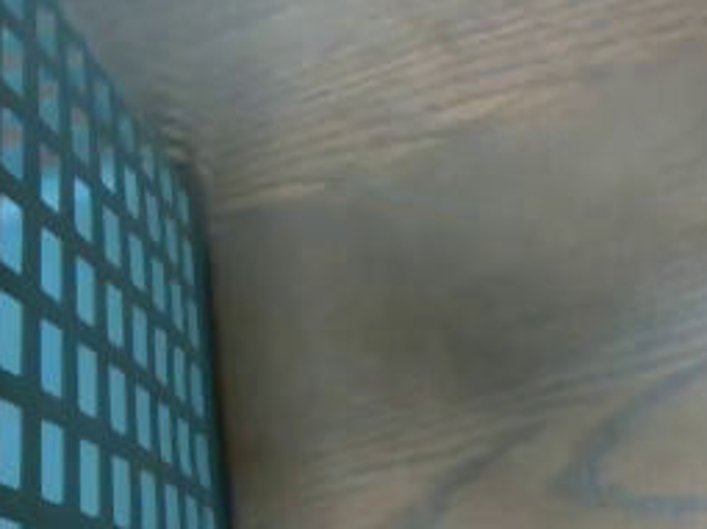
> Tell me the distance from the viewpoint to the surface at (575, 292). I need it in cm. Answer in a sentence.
The z-distance from the camera to the surface at (575, 292) is 46.7 cm.
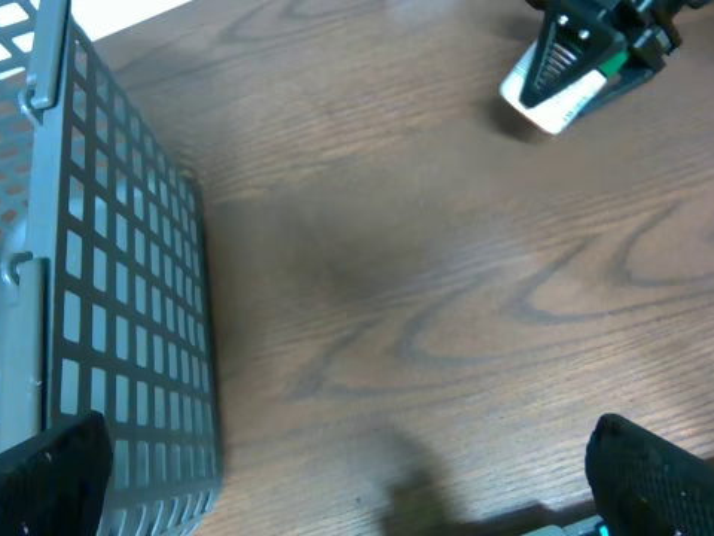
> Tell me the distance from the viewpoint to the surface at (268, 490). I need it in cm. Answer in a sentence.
The z-distance from the camera to the surface at (268, 490) is 42.1 cm.
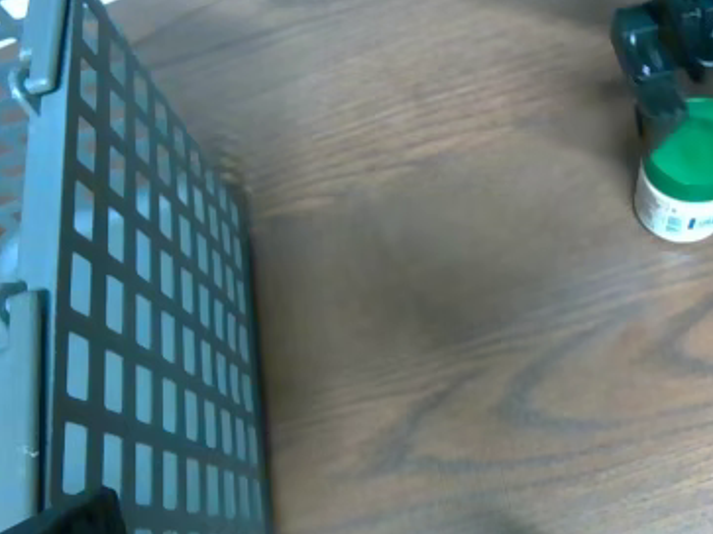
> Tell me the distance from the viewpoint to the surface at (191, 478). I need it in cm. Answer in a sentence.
The z-distance from the camera to the surface at (191, 478) is 32.8 cm.
